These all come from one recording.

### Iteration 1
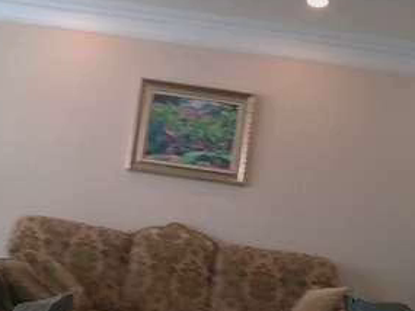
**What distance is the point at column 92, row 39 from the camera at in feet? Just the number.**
13

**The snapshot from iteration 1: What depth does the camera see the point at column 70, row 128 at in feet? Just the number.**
13

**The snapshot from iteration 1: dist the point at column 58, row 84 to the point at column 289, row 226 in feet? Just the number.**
6


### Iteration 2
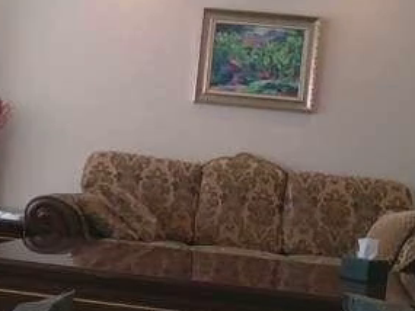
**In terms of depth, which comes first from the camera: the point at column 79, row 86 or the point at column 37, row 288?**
point at column 37, row 288


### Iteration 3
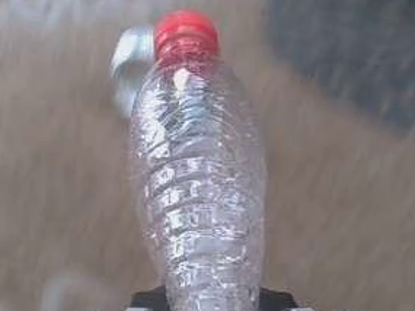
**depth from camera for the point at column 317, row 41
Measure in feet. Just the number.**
2

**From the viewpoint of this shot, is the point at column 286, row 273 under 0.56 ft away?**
no


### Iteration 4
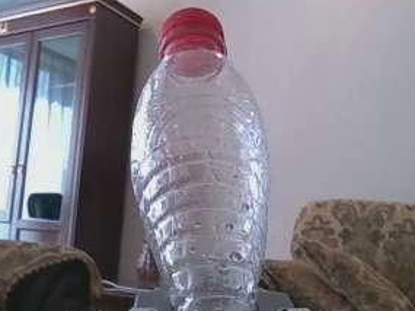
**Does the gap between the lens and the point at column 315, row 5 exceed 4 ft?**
yes

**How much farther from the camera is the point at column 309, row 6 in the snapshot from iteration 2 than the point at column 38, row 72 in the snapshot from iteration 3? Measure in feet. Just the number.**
11

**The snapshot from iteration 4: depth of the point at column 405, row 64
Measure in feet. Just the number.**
9


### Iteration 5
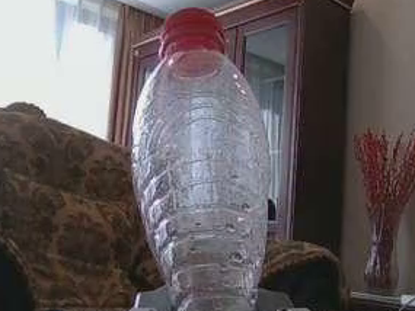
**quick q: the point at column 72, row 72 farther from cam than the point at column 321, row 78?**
yes

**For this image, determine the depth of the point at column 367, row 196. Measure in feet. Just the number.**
9

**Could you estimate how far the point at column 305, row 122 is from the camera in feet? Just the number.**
9


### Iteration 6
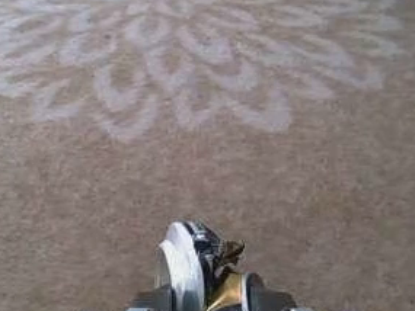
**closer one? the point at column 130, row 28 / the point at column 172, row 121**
point at column 172, row 121

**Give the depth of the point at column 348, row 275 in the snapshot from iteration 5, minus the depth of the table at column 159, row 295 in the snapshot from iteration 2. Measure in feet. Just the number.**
4

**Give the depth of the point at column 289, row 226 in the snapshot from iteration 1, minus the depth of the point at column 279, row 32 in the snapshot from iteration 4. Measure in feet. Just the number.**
3

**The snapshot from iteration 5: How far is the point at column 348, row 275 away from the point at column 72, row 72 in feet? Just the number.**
7

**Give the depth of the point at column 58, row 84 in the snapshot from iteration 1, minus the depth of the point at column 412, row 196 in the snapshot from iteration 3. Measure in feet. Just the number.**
11

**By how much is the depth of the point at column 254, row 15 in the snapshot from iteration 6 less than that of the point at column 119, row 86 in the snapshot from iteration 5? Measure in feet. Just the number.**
12

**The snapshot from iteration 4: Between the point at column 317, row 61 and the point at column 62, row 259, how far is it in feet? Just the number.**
6

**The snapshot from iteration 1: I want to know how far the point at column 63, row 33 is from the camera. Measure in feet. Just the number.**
13

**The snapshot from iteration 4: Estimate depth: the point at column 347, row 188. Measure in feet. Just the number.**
9

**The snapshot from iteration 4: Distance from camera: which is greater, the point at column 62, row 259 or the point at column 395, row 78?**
point at column 395, row 78

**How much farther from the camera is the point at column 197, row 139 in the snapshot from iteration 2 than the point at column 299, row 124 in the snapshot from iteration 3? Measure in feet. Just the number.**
11

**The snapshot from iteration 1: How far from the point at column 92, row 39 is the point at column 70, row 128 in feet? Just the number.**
2

